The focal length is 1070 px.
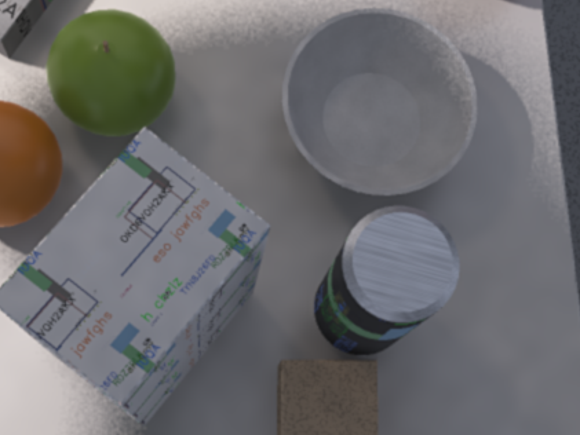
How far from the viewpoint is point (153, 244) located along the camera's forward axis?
0.433m

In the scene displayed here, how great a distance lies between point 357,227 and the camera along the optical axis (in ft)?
1.552

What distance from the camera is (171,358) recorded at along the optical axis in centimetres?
45.9

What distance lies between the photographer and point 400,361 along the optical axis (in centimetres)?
59.2

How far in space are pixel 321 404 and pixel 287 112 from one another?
0.158 m

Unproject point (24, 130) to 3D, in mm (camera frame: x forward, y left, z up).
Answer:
(550, 133, 44)

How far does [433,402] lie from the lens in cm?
58.8

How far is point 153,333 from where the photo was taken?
425 mm

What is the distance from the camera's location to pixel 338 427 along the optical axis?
21.58 inches

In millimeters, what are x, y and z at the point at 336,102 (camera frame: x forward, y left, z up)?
(622, -27, 67)

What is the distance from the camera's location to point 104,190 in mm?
437
